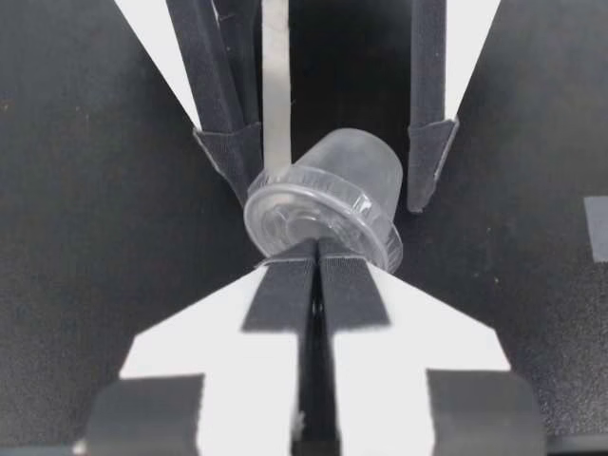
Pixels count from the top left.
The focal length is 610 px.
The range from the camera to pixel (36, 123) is 20 cm.
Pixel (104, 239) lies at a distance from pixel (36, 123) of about 5 cm.
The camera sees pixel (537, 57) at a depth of 20 cm.
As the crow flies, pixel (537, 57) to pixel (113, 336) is 16 cm.
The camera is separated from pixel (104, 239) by 19 cm.
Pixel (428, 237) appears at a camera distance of 18 cm.
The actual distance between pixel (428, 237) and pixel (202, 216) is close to 7 cm.
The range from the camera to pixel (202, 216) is 19 cm.
